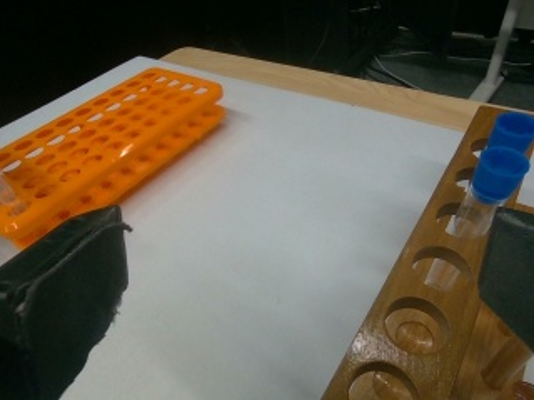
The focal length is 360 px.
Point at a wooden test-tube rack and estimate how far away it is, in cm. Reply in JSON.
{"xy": [431, 335], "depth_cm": 19.9}
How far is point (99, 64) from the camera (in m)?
1.226
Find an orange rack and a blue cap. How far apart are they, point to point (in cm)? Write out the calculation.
Orange rack: at (74, 165), depth ~ 31.1 cm
Blue cap: at (503, 167), depth ~ 13.4 cm
Gap in the image plane ~ 25.3 cm
Depth gap = 31.1 - 13.4 = 17.7 cm
Distance = sqrt(gap in the image plane**2 + depth gap**2) = sqrt(25.3**2 + 17.7**2) = 30.9 cm
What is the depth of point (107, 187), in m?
0.325
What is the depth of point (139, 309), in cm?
25.4
